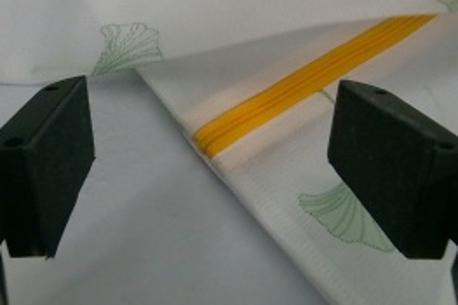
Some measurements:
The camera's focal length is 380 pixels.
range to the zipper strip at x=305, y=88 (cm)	15
